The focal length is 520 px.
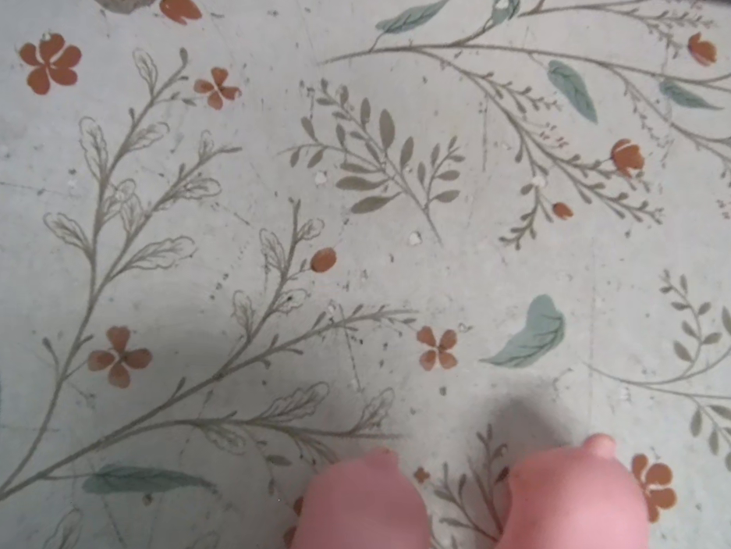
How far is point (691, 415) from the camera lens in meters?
0.16

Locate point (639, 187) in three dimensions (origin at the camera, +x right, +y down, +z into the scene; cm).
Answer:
(8.5, -2.5, 17.6)

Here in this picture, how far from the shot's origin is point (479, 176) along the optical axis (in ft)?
0.54

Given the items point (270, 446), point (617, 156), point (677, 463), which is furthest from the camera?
point (617, 156)

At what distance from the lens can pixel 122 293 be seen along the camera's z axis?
0.13 m

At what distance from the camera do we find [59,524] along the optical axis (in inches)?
4.42

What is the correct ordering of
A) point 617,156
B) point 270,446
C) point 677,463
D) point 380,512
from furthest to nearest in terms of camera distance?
point 617,156 > point 677,463 > point 270,446 > point 380,512

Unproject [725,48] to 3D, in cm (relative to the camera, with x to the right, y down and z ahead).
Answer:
(12.3, -7.2, 20.0)

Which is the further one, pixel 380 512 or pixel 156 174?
pixel 156 174

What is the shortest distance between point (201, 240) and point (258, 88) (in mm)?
46

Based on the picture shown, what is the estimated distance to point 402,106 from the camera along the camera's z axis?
0.537 ft

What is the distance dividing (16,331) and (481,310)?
0.12 m

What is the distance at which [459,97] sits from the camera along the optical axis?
0.17 m

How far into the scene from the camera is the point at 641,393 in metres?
0.16

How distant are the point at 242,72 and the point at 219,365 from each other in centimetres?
8.0

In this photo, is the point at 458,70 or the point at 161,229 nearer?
the point at 161,229

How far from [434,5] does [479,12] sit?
15 mm

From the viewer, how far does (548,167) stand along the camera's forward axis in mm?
170

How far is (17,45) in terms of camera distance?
0.14 meters

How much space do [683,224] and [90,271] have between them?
0.578 ft

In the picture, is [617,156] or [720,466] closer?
[720,466]

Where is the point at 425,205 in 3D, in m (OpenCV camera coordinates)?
(0.017, -0.018, 0.157)

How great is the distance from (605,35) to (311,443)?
0.16m
